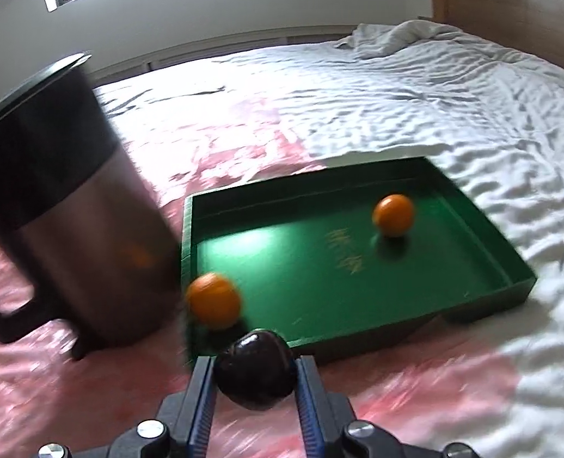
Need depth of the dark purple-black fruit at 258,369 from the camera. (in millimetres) 104 millimetres
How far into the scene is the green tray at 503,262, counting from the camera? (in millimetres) 279 millimetres
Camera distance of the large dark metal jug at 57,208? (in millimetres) 185 millimetres
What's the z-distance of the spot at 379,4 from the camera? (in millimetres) 1698 millimetres
